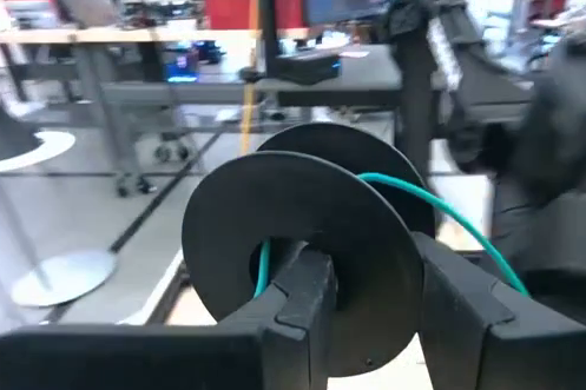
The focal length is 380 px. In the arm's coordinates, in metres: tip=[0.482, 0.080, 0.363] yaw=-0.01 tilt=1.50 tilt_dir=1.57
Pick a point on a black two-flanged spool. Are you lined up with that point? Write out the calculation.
Black two-flanged spool: at (307, 237)
Going straight down, the gripper lands at: (369, 254)
Offset right in the picture ≈ -0.016 m
Offset up in the picture ≈ -0.017 m, after correcting for the viewing angle (in raw pixels, the point is above the landing spot)
Picture right, in the arm's axes = (cos(yaw), sin(yaw)) = (cos(-0.01), sin(-0.01)) = (1.000, -0.010)
Picture up, in the arm's axes = (-sin(yaw), cos(yaw)) = (0.010, 1.000)
Move = offset right · picture right + offset up · picture up = -0.016 · (1.000, -0.010) + (-0.017) · (0.010, 1.000) = (-0.016, -0.017) m
Target = tip + move = (0.482, 0.080) + (-0.016, -0.017) = (0.466, 0.063) m
Length of the move = √((-0.016)² + (-0.017)²) = 0.023 m
Lined up (within 0.02 m)? 0.023 ≥ 0.02, so no
